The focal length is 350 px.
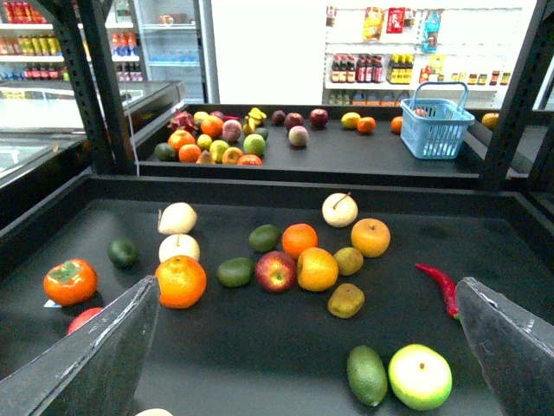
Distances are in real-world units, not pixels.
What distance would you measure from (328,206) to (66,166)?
80.8cm

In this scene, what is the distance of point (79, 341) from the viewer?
73 mm

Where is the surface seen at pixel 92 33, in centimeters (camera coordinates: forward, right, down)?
(86.5, -46.9, -45.4)

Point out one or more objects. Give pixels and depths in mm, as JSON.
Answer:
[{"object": "yellow-orange fruit", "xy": [318, 269], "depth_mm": 668}, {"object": "red chili", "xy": [447, 287], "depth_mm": 668}]

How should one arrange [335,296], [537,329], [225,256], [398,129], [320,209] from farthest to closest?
[398,129] → [320,209] → [225,256] → [335,296] → [537,329]

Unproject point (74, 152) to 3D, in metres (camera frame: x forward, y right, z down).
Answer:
(1.083, -0.640, -0.191)

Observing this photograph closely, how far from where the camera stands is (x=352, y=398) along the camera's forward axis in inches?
19.78

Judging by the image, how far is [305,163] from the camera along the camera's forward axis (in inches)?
47.69

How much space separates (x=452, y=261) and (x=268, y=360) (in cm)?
47.2

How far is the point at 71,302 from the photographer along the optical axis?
0.653 m

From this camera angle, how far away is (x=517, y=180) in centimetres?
97.5

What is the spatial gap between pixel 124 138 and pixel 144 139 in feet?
0.981

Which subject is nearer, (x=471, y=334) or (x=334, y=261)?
(x=471, y=334)

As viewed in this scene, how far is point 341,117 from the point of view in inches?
64.62

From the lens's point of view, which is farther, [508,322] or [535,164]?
[535,164]

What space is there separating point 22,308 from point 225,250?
421 mm

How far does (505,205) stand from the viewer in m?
0.894

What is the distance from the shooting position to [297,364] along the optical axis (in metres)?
0.555
